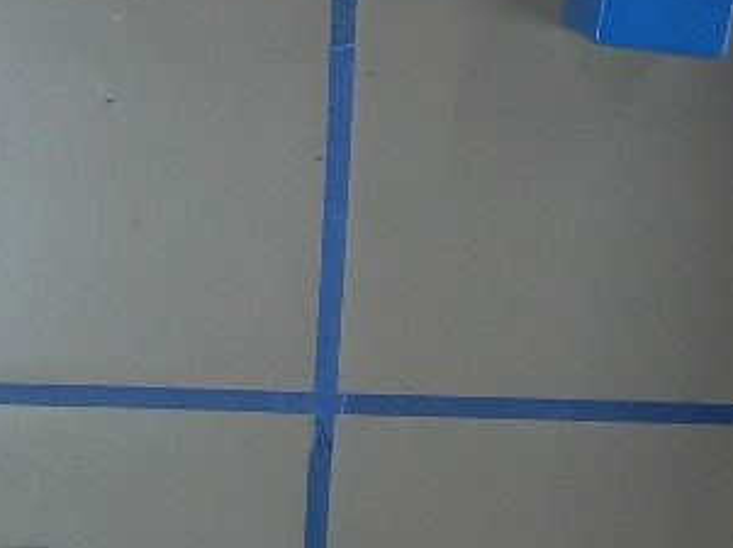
The surface at (376, 534) appears at a camera distance of 52.4 cm.
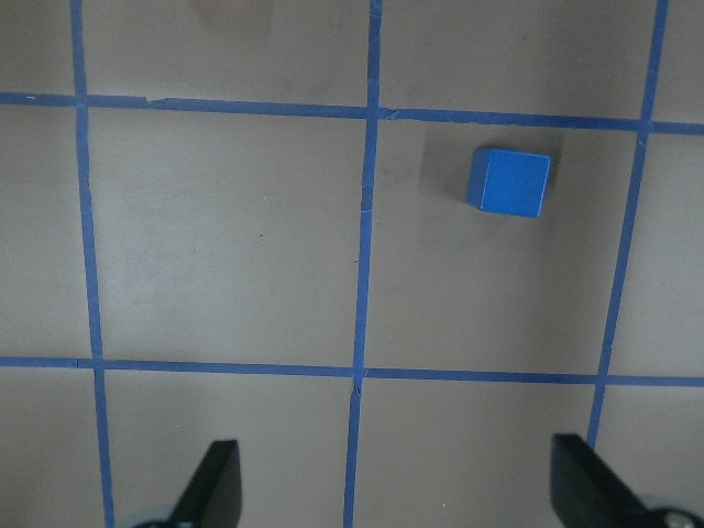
The surface at (655, 36) appears at a camera distance of 42.9 cm.
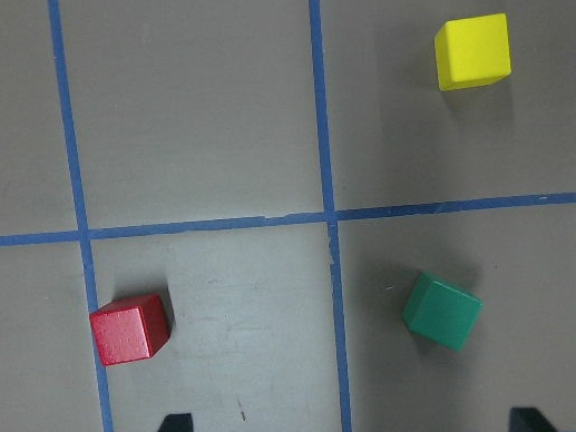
The surface at (320, 382) appears at a camera distance of 50.5 cm.
